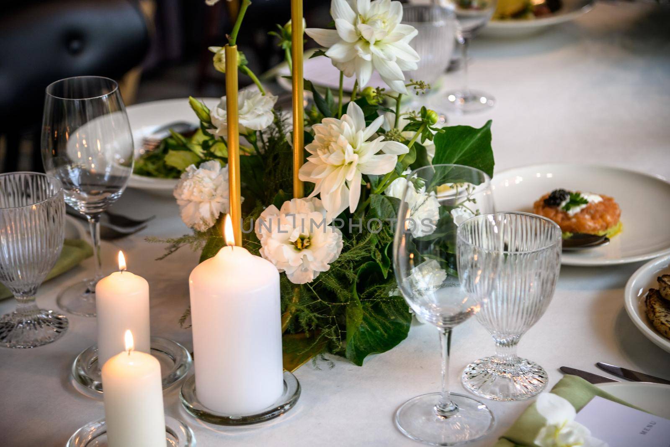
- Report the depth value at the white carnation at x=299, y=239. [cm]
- 83cm
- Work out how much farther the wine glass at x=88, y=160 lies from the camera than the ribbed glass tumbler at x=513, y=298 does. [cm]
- 16cm
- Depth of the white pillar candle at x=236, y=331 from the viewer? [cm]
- 79cm
